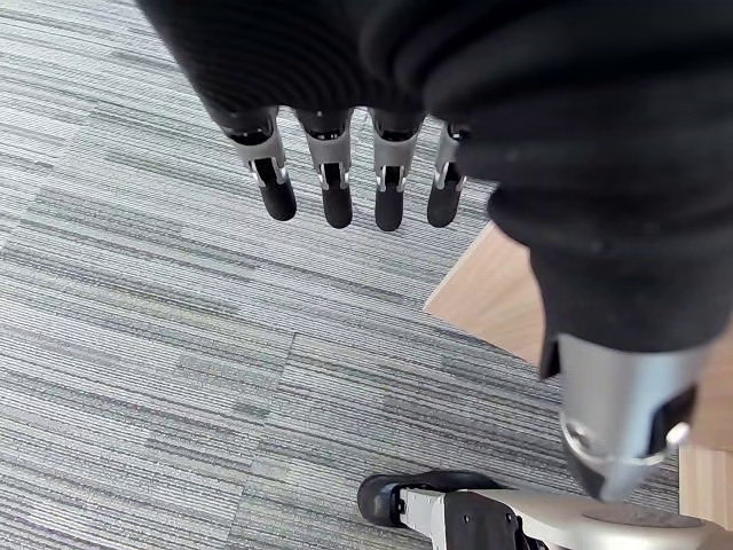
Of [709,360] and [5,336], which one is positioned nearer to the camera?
[709,360]

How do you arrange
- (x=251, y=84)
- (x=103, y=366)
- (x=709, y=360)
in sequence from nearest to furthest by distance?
(x=251, y=84), (x=709, y=360), (x=103, y=366)

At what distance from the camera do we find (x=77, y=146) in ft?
1.96

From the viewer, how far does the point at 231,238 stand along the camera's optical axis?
563 millimetres

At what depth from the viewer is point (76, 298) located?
510mm

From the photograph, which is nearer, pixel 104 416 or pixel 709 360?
pixel 709 360

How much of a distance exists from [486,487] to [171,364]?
46.7cm

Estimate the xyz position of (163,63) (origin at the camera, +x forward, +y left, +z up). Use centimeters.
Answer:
(67.4, 41.4, 42.9)

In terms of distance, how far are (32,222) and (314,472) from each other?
0.58 m

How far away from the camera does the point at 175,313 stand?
0.52m

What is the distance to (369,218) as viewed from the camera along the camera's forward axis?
60.0 centimetres

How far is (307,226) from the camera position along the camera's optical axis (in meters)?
0.58

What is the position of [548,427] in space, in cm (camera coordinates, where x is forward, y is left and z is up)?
(51.1, -25.1, -20.9)

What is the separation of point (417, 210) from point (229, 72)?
0.56 metres

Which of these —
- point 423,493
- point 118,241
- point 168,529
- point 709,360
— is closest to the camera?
point 709,360

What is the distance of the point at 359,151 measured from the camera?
645mm

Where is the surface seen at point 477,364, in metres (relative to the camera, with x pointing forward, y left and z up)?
(0.530, -0.153, -0.122)

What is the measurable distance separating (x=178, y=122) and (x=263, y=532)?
26.49 inches

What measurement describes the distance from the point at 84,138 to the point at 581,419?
0.82 m

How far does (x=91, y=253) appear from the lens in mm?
533

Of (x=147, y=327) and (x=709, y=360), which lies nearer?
(x=709, y=360)

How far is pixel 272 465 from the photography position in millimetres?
461
